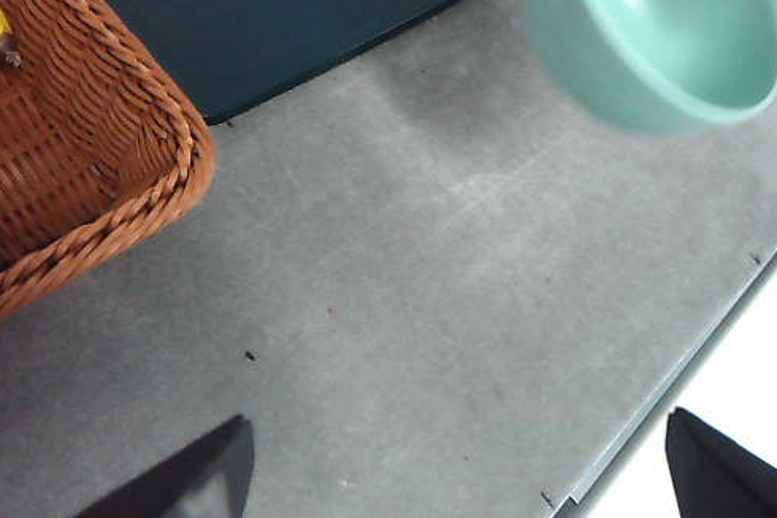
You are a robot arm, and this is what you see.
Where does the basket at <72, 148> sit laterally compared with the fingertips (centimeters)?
left 17.7 cm
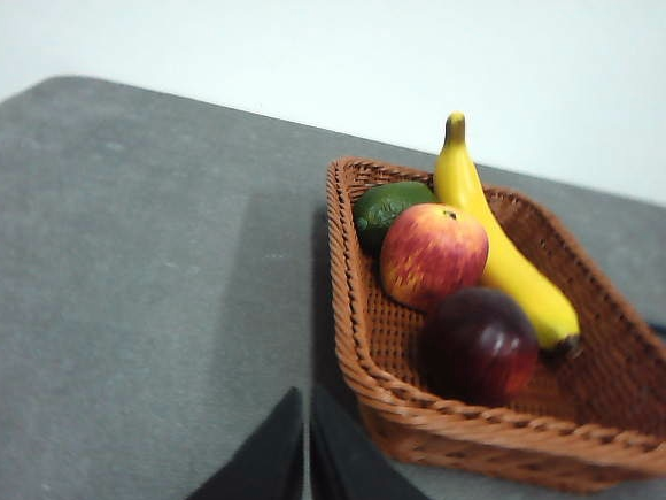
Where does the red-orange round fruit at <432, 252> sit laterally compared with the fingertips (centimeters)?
right 7.8 cm
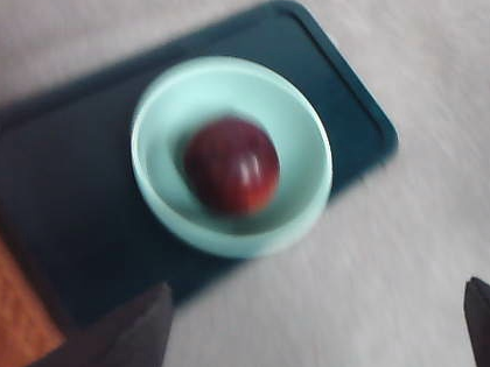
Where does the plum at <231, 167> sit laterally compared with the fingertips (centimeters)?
left 5.5 cm
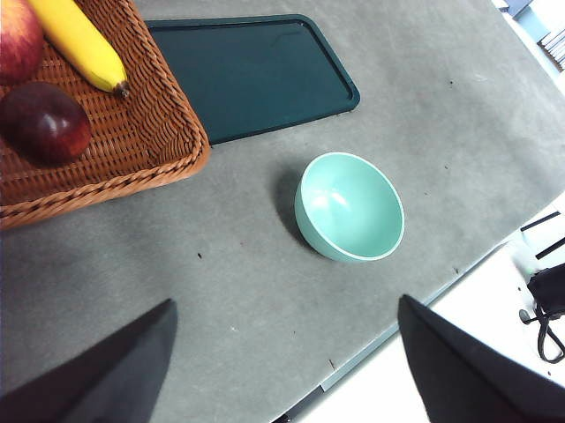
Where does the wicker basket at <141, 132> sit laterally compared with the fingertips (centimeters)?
left 13.9 cm
